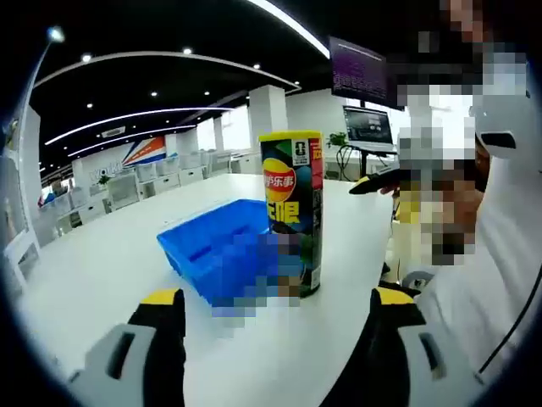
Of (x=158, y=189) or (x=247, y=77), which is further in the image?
(x=247, y=77)

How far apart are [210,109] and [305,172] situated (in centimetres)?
631.2

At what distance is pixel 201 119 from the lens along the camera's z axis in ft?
18.16

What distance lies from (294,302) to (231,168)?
9.867ft

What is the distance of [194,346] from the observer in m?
0.15

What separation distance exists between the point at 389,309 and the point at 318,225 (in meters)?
0.13

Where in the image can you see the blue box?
[221, 250]

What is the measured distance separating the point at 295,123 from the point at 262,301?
5305 millimetres

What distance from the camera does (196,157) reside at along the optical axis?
2.47 metres

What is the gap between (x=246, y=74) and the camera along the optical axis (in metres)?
3.27

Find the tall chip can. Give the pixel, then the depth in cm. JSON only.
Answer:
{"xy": [292, 212], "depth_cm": 17.8}

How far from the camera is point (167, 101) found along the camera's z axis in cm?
355.8

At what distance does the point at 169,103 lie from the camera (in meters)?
3.72

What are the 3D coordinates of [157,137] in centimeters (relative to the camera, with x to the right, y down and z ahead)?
(-454.1, -260.0, 525.3)

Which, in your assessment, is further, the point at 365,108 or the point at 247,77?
the point at 247,77

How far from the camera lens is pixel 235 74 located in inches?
124.91

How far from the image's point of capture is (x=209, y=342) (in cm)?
15.5

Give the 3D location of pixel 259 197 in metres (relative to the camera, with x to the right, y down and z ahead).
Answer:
(-0.067, -0.033, 0.675)

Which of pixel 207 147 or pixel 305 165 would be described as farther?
pixel 207 147

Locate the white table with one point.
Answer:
(102, 264)
